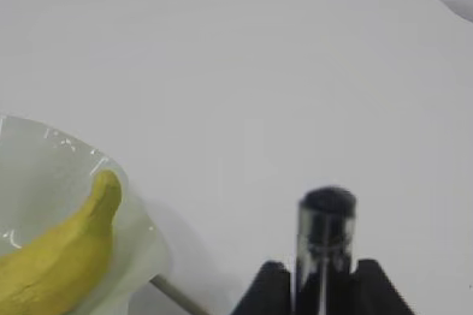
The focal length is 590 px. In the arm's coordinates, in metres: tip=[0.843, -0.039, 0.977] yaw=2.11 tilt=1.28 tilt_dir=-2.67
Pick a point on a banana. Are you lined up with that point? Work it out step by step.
Banana: at (25, 280)
Spot straight below the gripper: (317, 277)
Error right in the picture ≈ -0.101 m
Error up in the picture ≈ 0.104 m
Picture right, in the arm's axes = (cos(yaw), sin(yaw)) = (cos(2.11), sin(2.11)) = (-0.513, 0.858)
Picture up, in the arm's axes = (-sin(yaw), cos(yaw)) = (-0.858, -0.513)
Move = error right × picture right + error up × picture up = -0.101 × (-0.513, 0.858) + 0.104 × (-0.858, -0.513) = (-0.037, -0.140) m
Target = tip + move = (0.843, -0.039) + (-0.037, -0.140) = (0.806, -0.179) m
Length of the move = √((-0.037)² + (-0.140)²) = 0.145 m
Lined up (within 0.02 m)? 0.145 ≥ 0.02, so no
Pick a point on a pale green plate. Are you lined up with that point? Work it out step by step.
Pale green plate: at (7, 165)
Spot straight below the gripper: (317, 277)
Error right in the picture ≈ -0.139 m
Error up in the picture ≈ 0.188 m
Picture right, in the arm's axes = (cos(yaw), sin(yaw)) = (cos(2.11), sin(2.11)) = (-0.513, 0.858)
Picture up, in the arm's axes = (-sin(yaw), cos(yaw)) = (-0.858, -0.513)
Move = error right × picture right + error up × picture up = -0.139 × (-0.513, 0.858) + 0.188 × (-0.858, -0.513) = (-0.090, -0.216) m
Target = tip + move = (0.843, -0.039) + (-0.090, -0.216) = (0.753, -0.255) m
Length of the move = √((-0.090)² + (-0.216)²) = 0.234 m
Lined up (within 0.02 m)? 0.234 ≥ 0.02, so no
